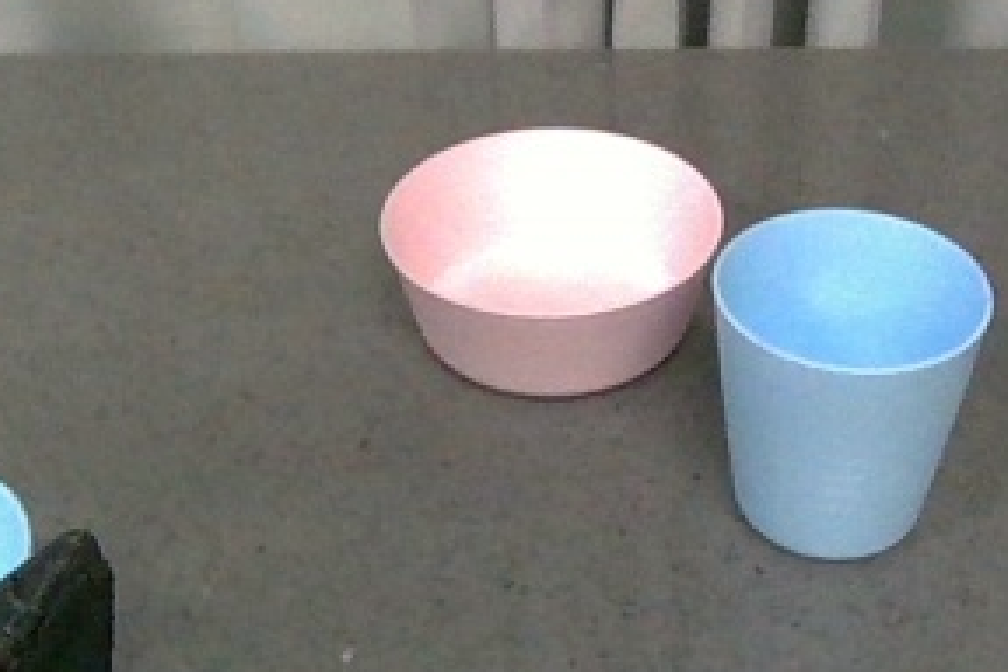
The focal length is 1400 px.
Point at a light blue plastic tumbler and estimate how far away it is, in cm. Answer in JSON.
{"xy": [852, 313], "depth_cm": 42.8}
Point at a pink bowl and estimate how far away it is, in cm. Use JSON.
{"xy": [547, 250], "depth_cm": 54.1}
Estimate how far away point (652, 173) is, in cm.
52.6
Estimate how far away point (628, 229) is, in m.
0.532
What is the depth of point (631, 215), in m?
0.532
